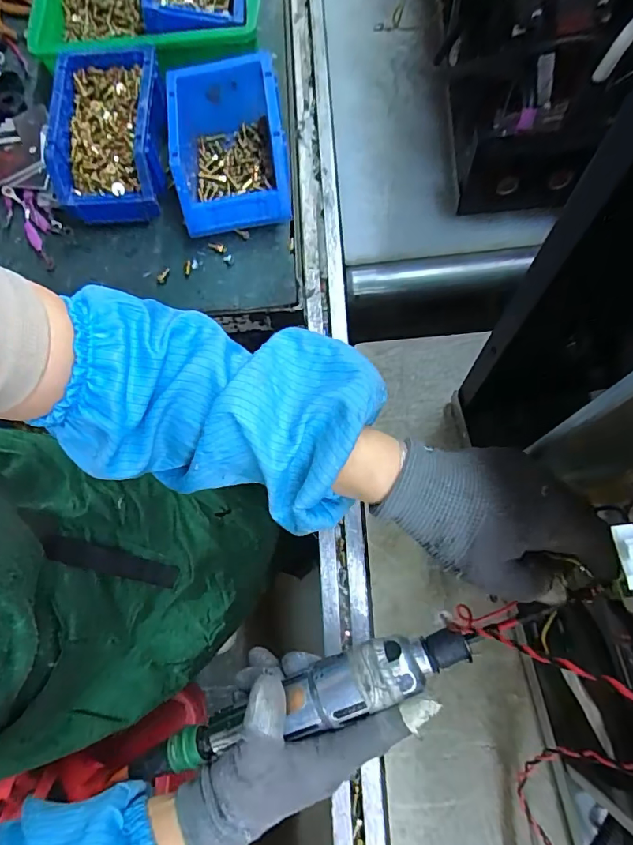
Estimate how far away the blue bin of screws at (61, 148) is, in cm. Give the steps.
Opposite edges: (104, 52), (104, 224)
Actual size ≈ 18.6 cm
Size in the image = 224 - 52 = 172 px
Focal length ≈ 460 px
Depth = focal length * actual size / size in the image = 460 * 18.6 / 172 = 49.7 cm
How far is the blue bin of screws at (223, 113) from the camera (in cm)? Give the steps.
Opposite edges: (212, 61), (239, 231)
Actual size ≈ 17.8 cm
Size in the image = sqrt((239 - 212)^2 + (231 - 61)^2) = 172 px
Depth = focal length * actual size / size in the image = 460 * 17.8 / 172 = 47.6 cm
